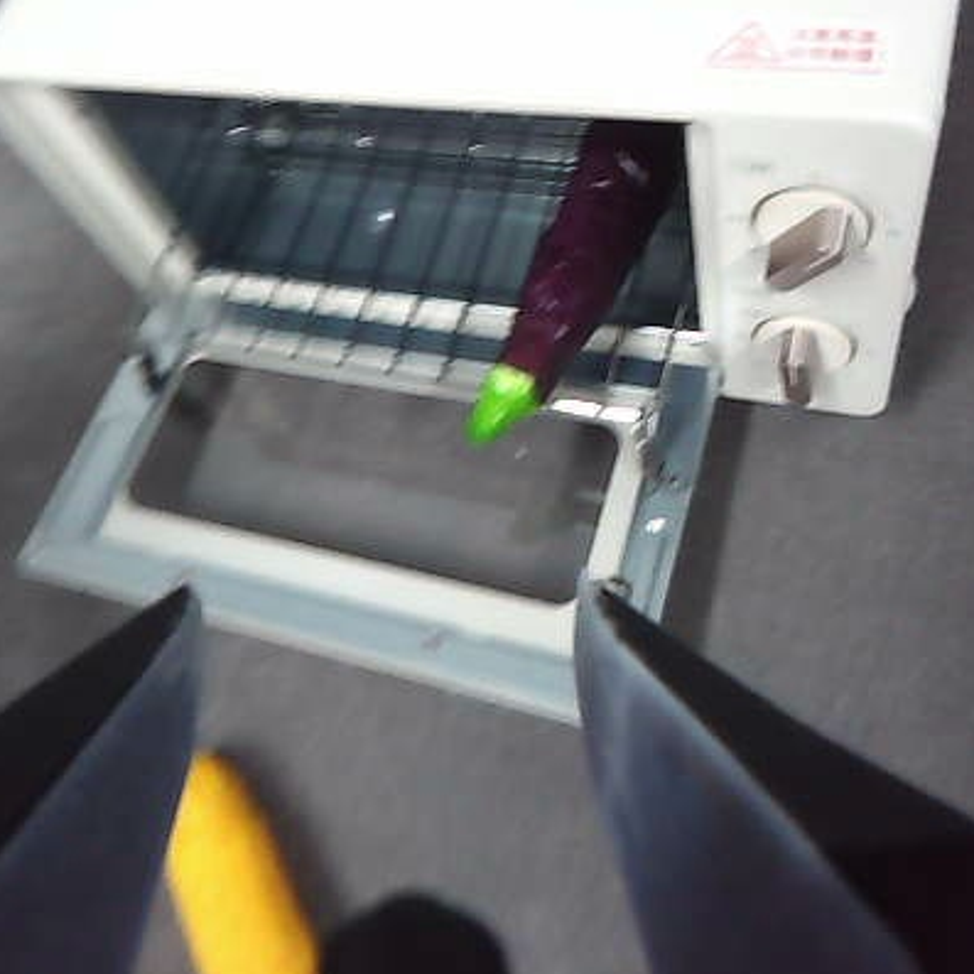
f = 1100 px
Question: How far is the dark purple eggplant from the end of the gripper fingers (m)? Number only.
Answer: 0.312

